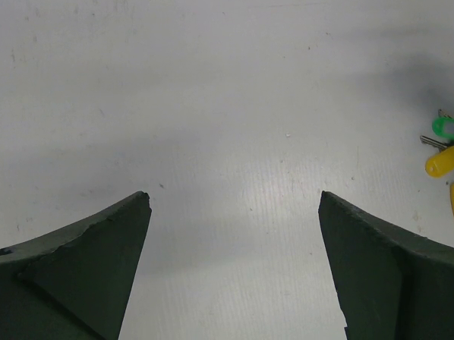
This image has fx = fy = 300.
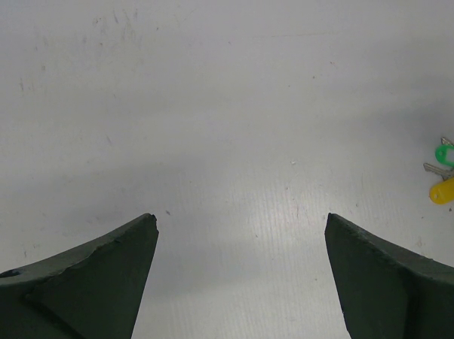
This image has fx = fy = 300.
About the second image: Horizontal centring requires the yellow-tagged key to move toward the left.
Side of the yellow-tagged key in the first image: right.
